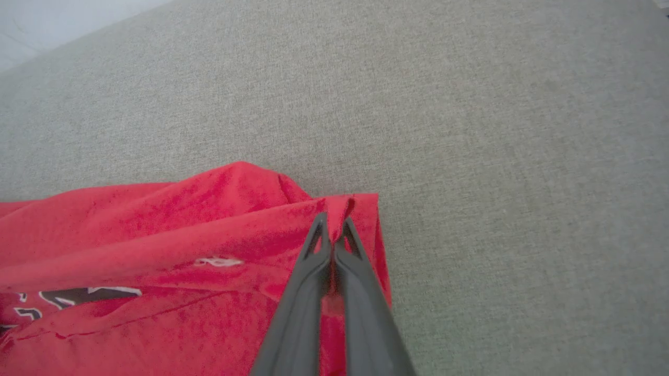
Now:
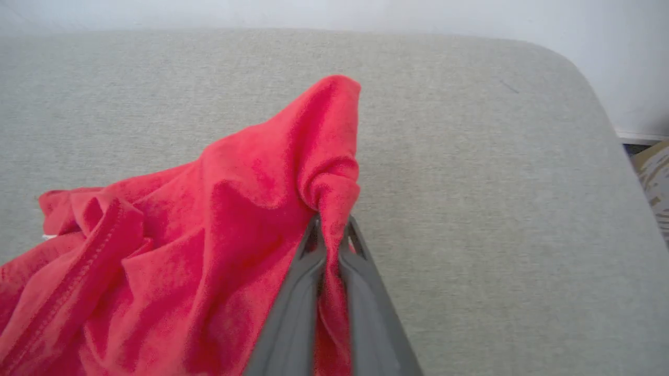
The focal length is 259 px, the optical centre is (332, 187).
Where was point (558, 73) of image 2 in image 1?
out of view
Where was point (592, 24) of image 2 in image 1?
out of view
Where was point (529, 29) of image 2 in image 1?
out of view
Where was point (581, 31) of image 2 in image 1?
out of view
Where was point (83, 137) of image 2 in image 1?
[86, 108]
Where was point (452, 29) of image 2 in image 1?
out of view
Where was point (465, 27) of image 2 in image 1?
out of view
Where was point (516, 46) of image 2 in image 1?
out of view
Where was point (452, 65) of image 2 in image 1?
out of view
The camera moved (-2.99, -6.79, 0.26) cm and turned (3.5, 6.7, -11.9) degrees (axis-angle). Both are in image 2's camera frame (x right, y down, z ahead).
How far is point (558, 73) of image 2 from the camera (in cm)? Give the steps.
In image 1: out of view, so can't triangulate
Estimated depth: about 26.6 cm
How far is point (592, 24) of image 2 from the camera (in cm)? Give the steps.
In image 1: out of view, so can't triangulate
Estimated depth: about 36.8 cm
